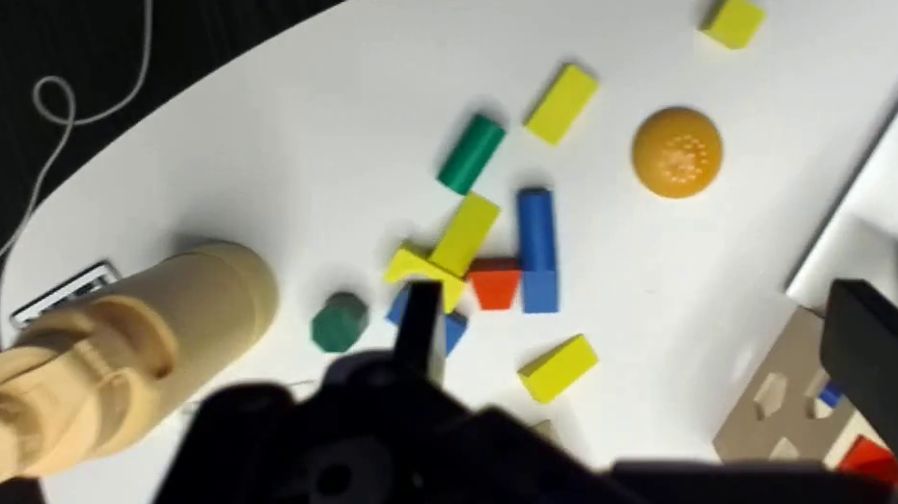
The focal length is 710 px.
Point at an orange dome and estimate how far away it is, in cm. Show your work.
Pixel: (676, 152)
Endpoints: (677, 107), (677, 198)
Apparent size = 198 - 107 = 91 px
True size ~ 7.1 cm
Depth = focal length * true size / apparent size = 710 * 7.1 / 91 = 55.4 cm
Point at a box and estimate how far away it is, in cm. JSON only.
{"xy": [748, 437], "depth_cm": 55.3}
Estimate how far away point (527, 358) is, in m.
0.589
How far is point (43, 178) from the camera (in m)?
1.408
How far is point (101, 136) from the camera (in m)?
1.392
